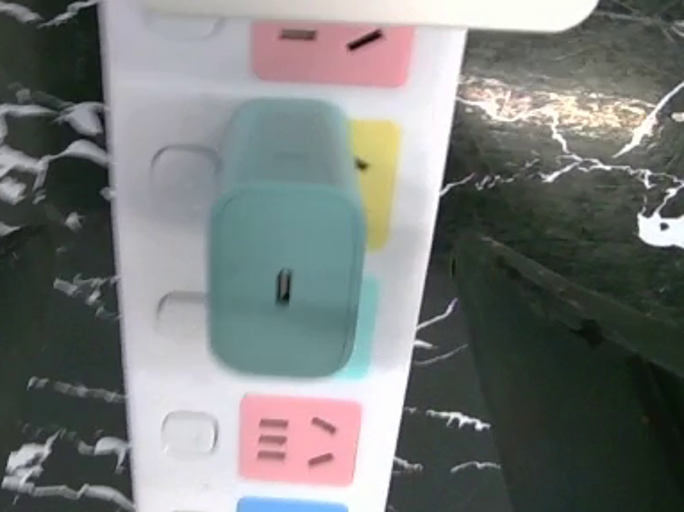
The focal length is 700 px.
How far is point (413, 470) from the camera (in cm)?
24.3
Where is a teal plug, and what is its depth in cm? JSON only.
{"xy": [286, 225], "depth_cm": 11.9}
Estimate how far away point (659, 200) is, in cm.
19.2
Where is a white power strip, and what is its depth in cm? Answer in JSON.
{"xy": [263, 471], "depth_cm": 20.4}
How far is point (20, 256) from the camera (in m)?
0.127
